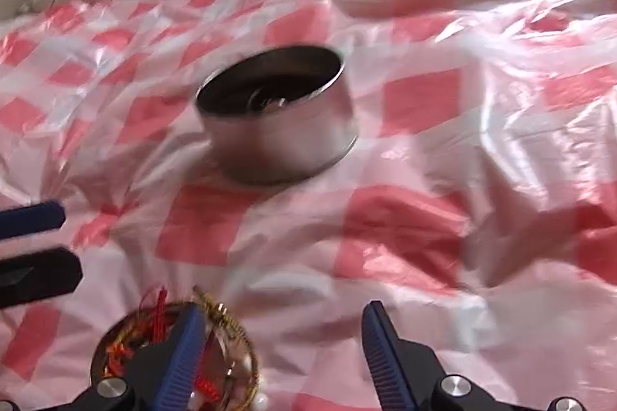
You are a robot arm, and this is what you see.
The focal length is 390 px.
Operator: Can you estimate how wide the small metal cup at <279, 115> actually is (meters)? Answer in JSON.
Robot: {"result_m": 0.088}
